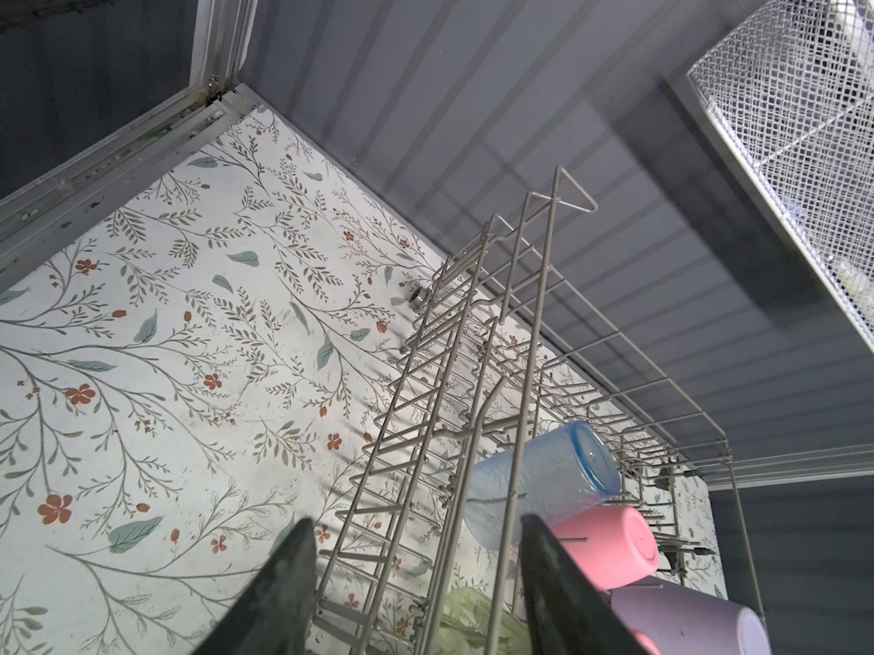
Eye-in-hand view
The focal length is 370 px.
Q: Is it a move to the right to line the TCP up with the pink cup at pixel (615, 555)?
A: Yes.
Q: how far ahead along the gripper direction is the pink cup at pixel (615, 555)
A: About 17.0 cm.
